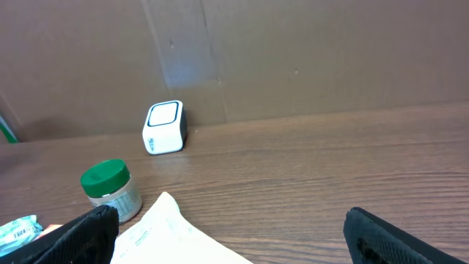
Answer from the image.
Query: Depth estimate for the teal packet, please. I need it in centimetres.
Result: 36.1 centimeters
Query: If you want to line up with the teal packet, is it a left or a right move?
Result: left
